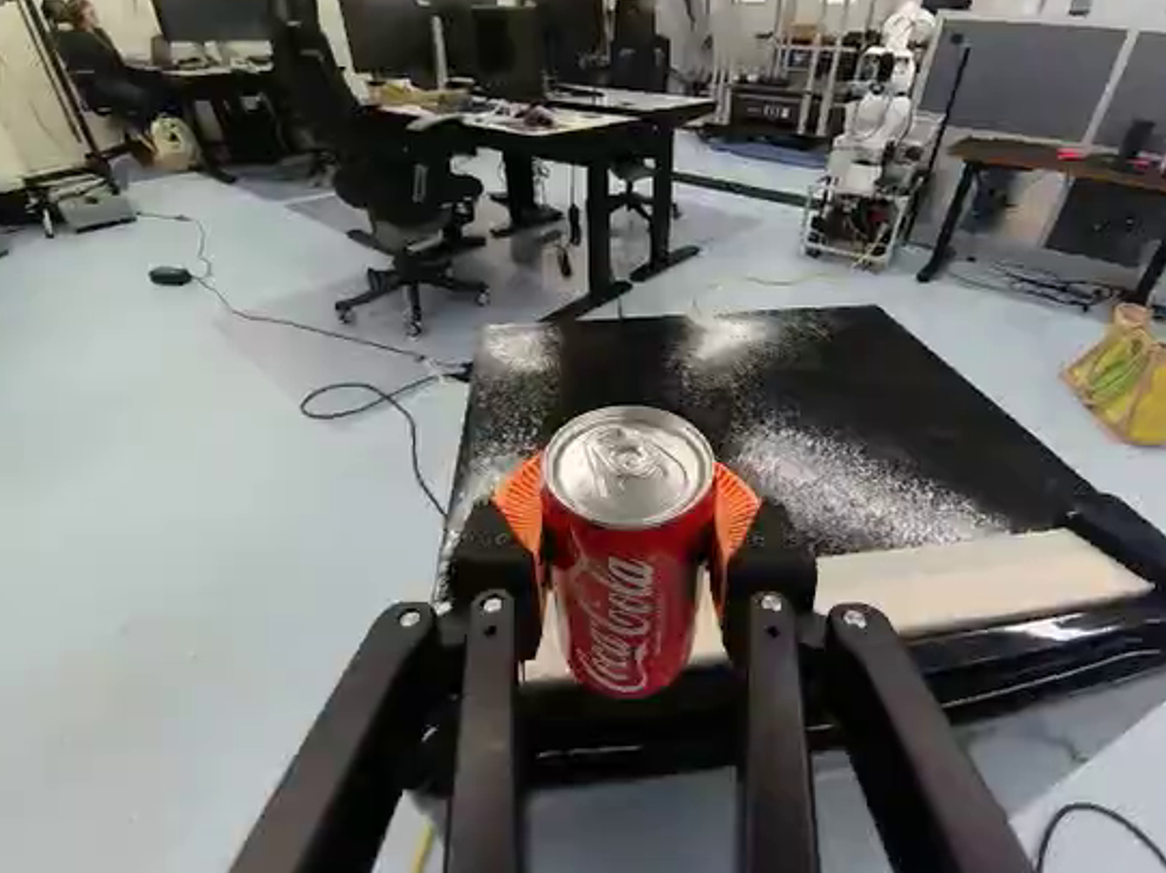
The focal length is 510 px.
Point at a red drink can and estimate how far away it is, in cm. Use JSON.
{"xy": [624, 467], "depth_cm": 16.8}
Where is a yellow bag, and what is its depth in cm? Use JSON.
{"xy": [1136, 381], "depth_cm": 167.1}
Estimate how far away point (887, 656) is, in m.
0.113
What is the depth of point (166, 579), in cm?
116.0
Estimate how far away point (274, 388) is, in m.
1.771
